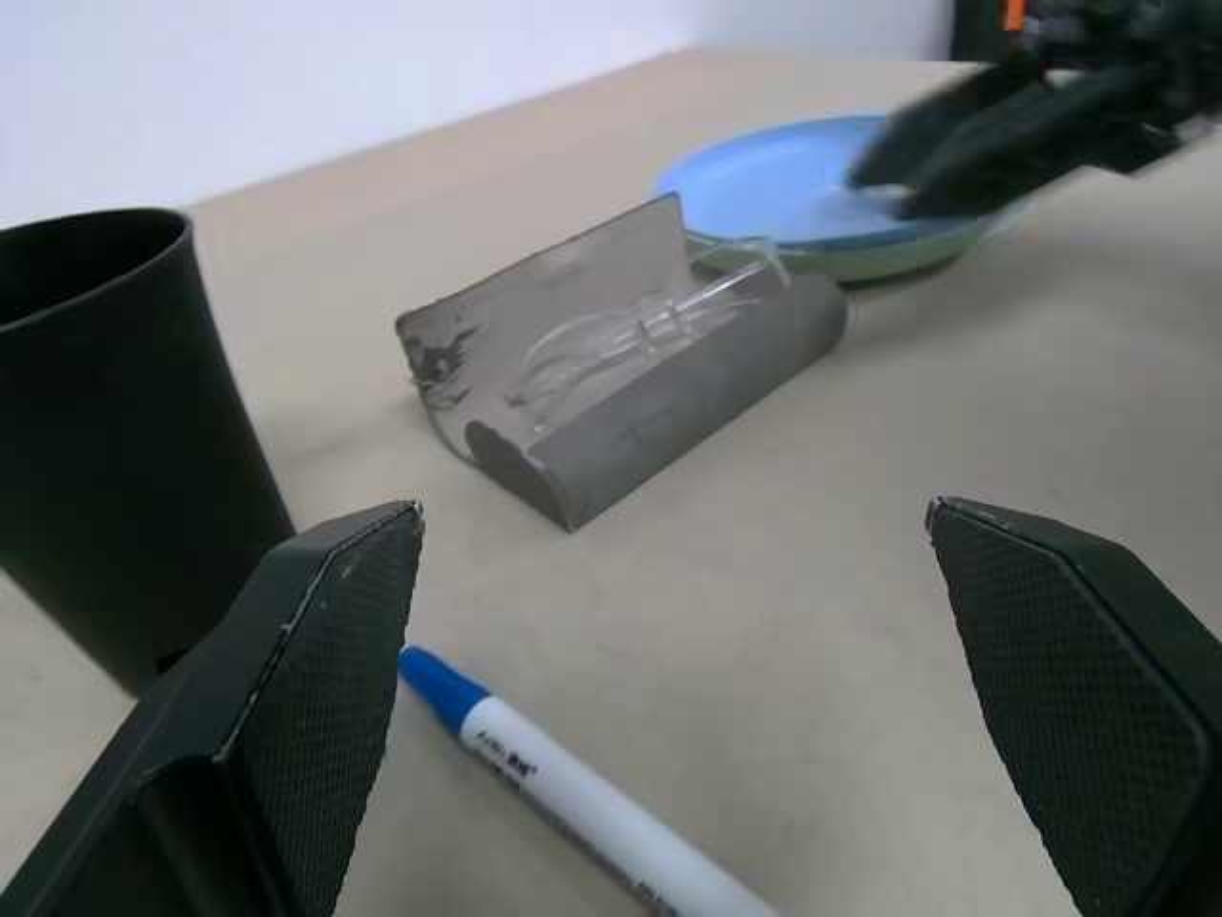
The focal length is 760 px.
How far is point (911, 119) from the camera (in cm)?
27.5
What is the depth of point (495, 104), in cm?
81.3
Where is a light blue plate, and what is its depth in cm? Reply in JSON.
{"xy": [736, 199], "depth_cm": 44.5}
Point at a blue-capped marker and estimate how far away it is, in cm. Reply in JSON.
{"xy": [646, 858], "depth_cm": 14.8}
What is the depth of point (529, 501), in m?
0.26
